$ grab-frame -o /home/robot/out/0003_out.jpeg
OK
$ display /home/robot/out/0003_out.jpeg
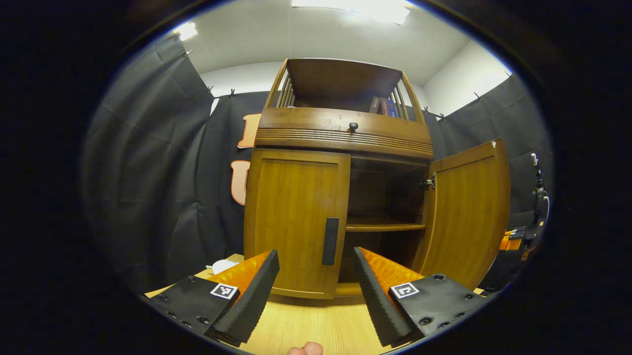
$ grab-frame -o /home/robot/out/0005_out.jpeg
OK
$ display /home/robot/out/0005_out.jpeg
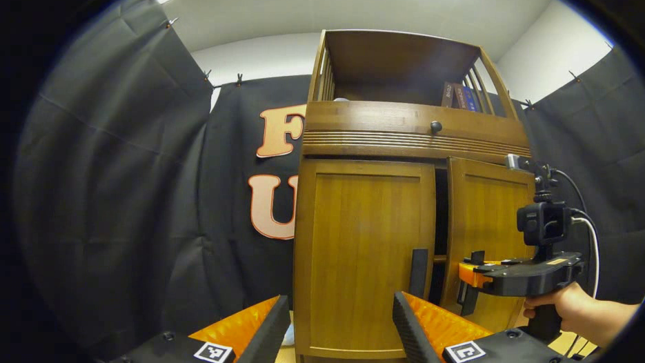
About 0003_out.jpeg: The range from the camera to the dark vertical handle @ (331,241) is 0.373 metres.
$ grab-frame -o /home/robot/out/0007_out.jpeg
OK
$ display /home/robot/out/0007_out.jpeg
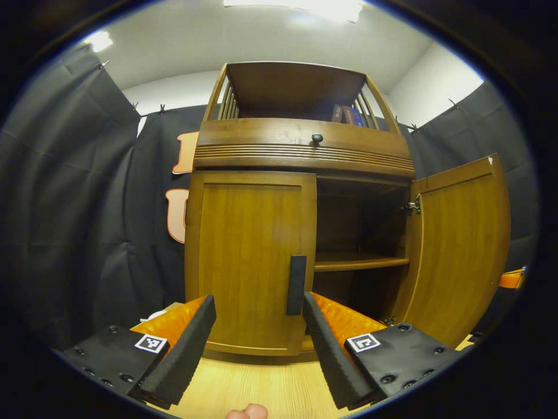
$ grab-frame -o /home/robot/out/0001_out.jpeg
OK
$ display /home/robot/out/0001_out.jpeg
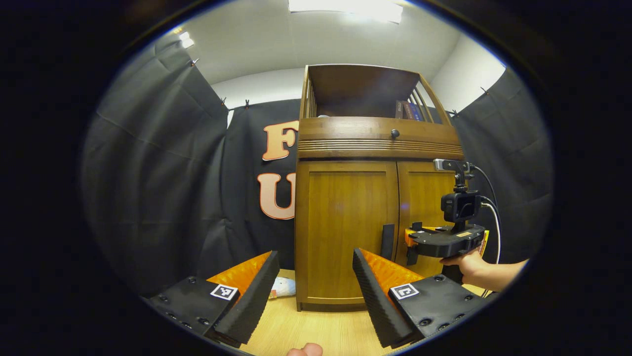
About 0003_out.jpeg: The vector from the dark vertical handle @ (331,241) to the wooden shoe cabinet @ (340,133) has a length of 0.340 metres.
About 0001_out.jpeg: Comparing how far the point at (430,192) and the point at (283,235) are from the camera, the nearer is the point at (430,192).
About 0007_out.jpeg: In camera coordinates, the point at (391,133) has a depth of 0.422 metres.
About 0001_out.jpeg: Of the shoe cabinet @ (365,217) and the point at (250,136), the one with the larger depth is the point at (250,136).
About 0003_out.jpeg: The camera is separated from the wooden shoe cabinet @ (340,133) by 0.435 metres.
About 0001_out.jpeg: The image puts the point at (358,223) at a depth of 0.393 metres.
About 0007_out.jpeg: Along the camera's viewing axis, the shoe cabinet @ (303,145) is 0.408 metres out.
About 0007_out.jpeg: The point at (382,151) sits 0.409 metres from the camera.
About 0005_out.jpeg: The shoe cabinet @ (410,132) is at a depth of 0.440 metres.
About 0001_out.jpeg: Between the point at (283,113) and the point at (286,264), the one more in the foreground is the point at (286,264).
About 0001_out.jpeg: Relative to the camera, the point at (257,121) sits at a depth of 1.066 metres.
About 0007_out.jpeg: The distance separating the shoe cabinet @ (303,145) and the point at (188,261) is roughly 0.395 metres.
